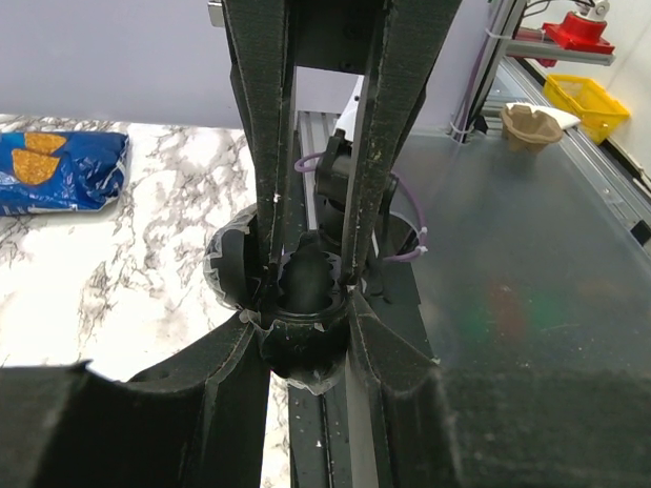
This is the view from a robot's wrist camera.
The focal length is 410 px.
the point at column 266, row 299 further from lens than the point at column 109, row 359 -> no
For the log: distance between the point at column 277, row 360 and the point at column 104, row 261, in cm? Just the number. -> 44
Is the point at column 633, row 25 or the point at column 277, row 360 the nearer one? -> point at column 277, row 360
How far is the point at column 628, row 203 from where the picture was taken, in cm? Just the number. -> 69
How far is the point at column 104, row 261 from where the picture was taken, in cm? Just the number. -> 47
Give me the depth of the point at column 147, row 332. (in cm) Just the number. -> 42
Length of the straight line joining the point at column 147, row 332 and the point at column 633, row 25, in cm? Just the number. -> 279
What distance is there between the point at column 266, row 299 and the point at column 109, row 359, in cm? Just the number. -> 36
